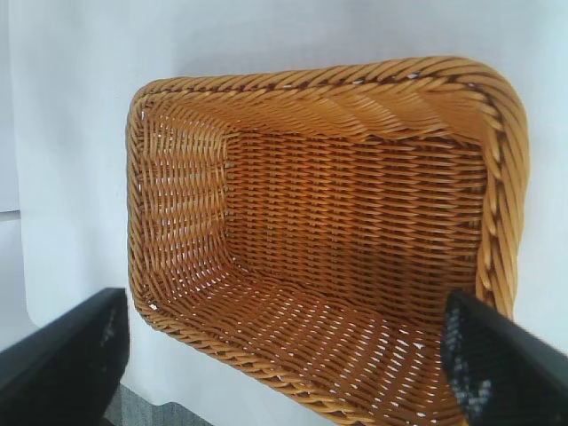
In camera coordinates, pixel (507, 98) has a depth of 18.3 cm.
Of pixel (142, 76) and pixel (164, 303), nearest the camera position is pixel (164, 303).
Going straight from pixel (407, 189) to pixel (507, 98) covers 11.6 cm.
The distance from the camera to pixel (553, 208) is 25.0 cm.
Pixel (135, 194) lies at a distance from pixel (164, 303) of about 8.8 cm.
